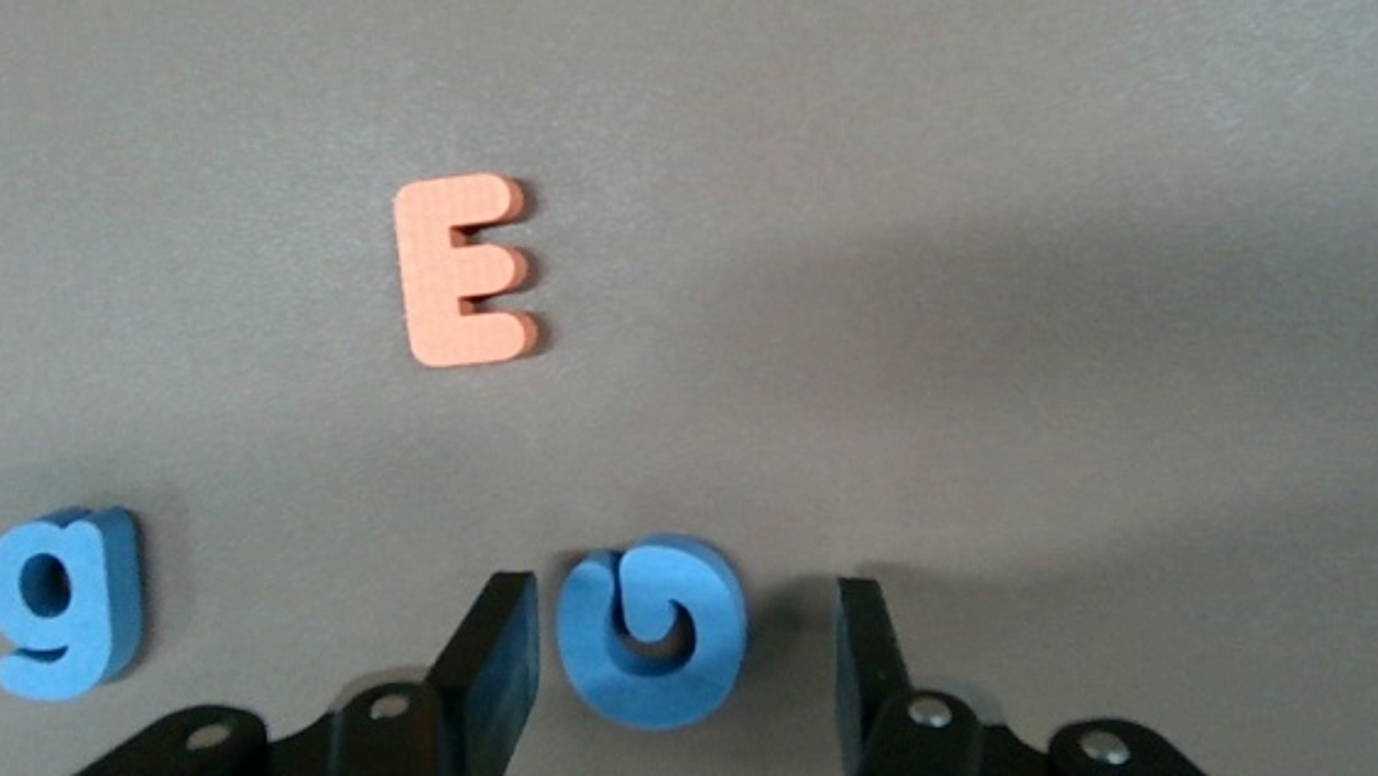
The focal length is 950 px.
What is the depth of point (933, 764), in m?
0.106
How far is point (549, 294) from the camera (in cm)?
16.5
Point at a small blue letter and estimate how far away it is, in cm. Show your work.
Pixel: (62, 583)
Opposite edges: (58, 512), (71, 696)
Apparent size = sqrt((71 - 58)**2 + (696 - 512)**2) = 184 px
True size ~ 3.3 cm
Distance = focal length * true size / apparent size = 950 * 3.3 / 184 = 17.0 cm
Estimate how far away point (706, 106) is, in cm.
16.2
